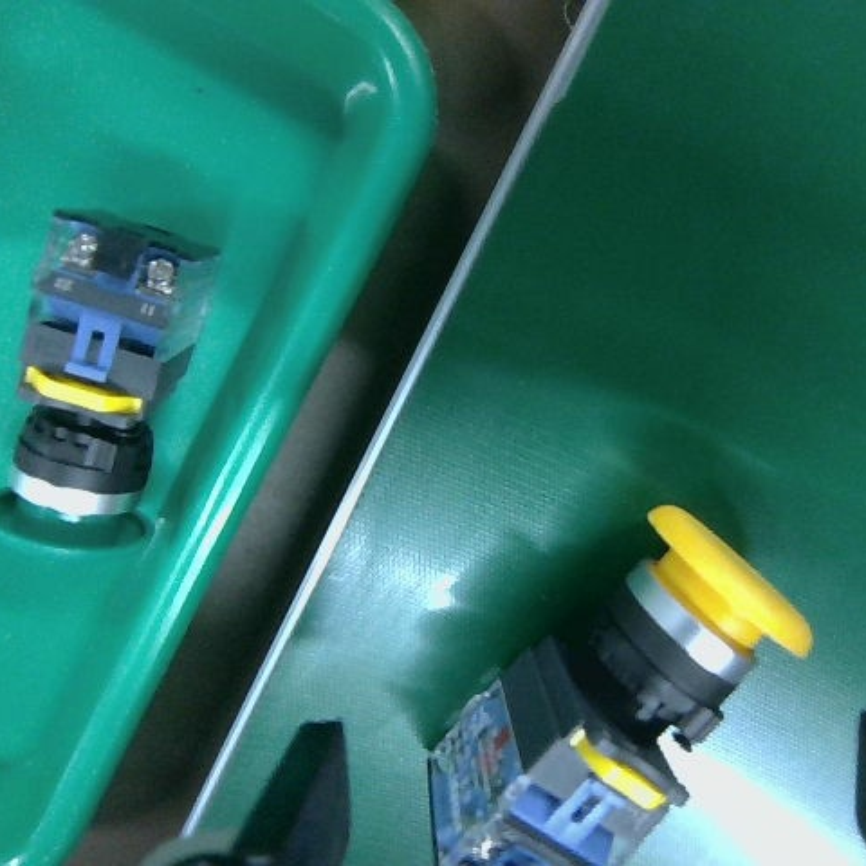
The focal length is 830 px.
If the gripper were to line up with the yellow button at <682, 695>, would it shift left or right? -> Right
